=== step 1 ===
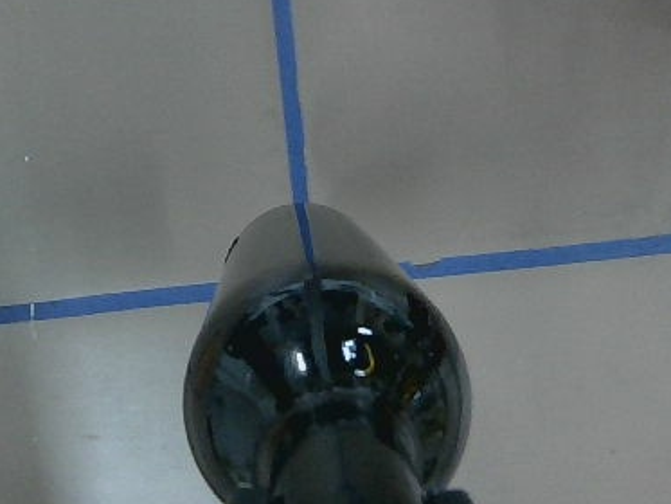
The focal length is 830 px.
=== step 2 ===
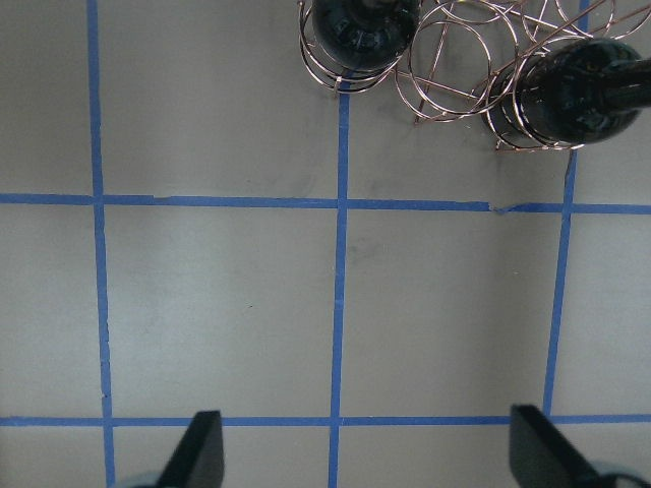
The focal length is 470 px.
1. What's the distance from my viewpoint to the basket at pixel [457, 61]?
roughly 18.3in
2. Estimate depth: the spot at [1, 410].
roughly 19.4in
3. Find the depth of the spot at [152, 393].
roughly 19.7in
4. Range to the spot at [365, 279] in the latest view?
roughly 19.4in
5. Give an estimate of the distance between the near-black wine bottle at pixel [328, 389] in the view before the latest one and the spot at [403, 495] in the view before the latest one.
roughly 1.7in
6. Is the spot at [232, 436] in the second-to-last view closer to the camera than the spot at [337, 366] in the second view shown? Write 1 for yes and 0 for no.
1
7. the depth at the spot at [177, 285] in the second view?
roughly 19.0in
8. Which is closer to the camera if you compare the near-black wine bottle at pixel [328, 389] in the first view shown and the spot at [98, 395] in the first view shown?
the near-black wine bottle at pixel [328, 389] in the first view shown
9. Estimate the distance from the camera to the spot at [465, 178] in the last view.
roughly 19.0in
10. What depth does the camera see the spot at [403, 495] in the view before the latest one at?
roughly 5.5in
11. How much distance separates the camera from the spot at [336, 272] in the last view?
roughly 19.3in
